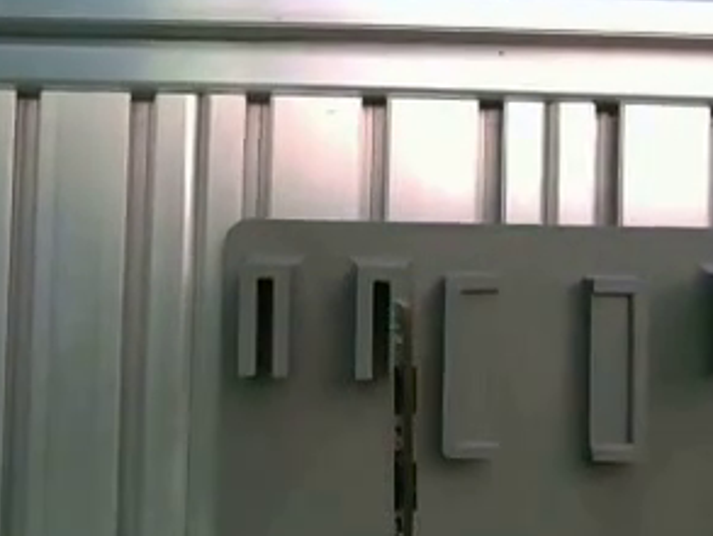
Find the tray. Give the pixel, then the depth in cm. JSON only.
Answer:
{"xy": [539, 532], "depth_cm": 31.9}

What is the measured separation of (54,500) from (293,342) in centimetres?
9.7

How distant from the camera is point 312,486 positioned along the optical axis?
1.045 feet

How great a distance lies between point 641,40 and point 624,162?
42mm

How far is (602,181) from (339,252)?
0.092 m

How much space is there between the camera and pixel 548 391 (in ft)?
1.044

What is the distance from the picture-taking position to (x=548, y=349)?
318 millimetres

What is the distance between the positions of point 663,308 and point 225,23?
174 millimetres

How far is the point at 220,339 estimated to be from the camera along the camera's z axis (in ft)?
1.063

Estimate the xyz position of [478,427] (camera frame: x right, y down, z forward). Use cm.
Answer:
(3.9, 5.0, 31.0)

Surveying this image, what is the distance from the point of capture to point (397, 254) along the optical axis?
0.317m

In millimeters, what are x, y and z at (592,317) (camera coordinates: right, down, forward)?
(75, 16, 310)

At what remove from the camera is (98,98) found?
325 mm

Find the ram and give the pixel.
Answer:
[402,461]

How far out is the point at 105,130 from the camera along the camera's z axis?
325mm

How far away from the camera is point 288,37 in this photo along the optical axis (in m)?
0.325
